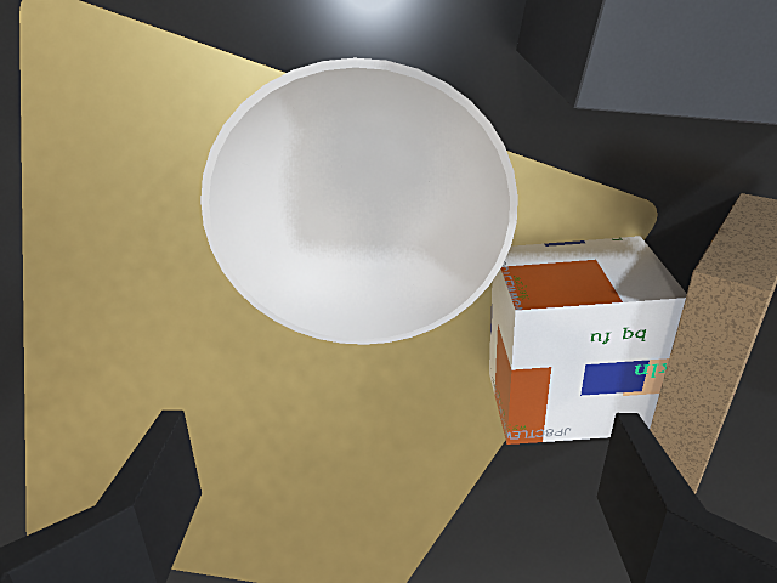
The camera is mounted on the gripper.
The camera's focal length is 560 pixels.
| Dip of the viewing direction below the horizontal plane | 55° |
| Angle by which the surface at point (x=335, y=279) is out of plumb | 49° |
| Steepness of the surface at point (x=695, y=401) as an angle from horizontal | 40° |
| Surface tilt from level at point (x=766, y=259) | 90° |
